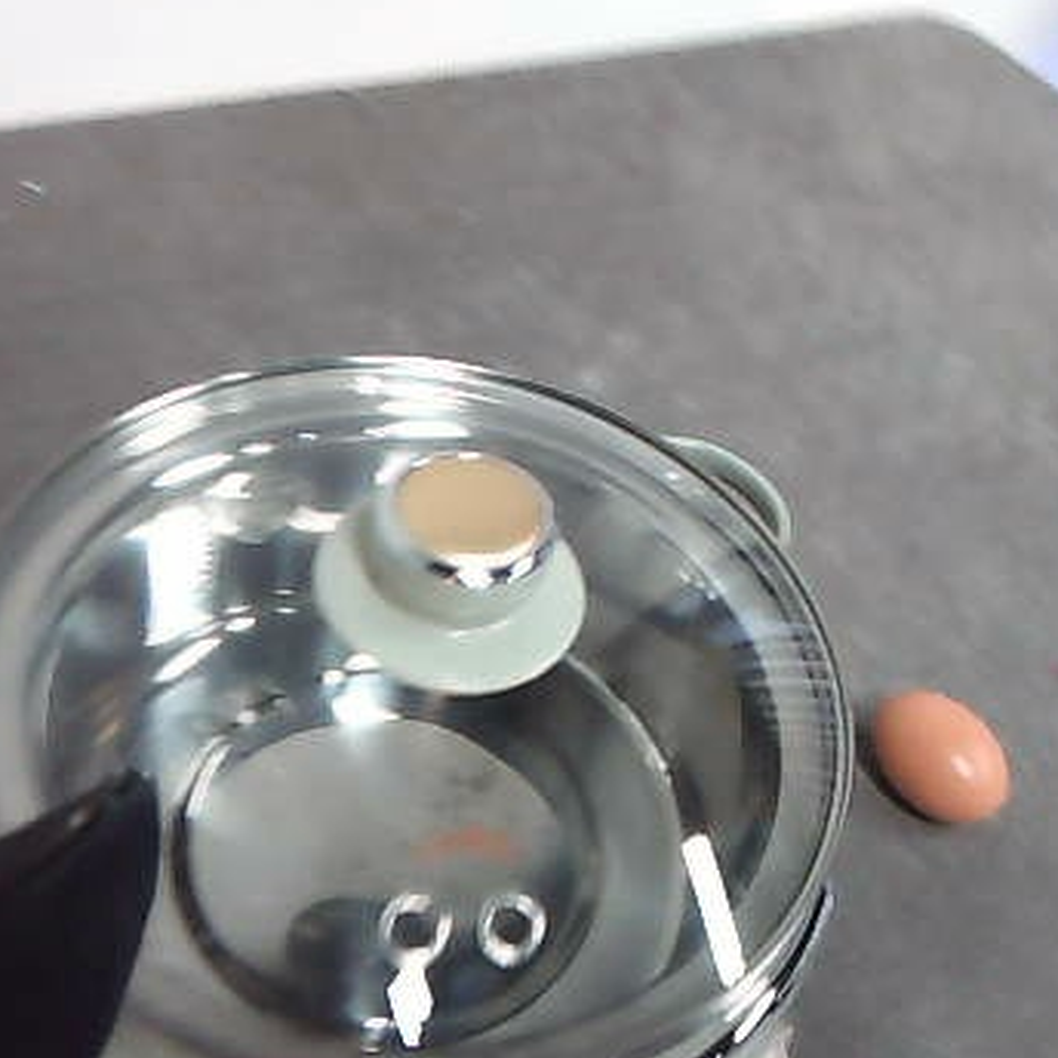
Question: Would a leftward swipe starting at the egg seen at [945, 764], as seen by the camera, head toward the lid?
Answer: yes

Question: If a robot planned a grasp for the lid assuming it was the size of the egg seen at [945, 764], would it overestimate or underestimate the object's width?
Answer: underestimate

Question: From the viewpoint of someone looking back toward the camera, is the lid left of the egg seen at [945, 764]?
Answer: no

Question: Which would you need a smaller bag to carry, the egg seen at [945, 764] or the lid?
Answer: the egg

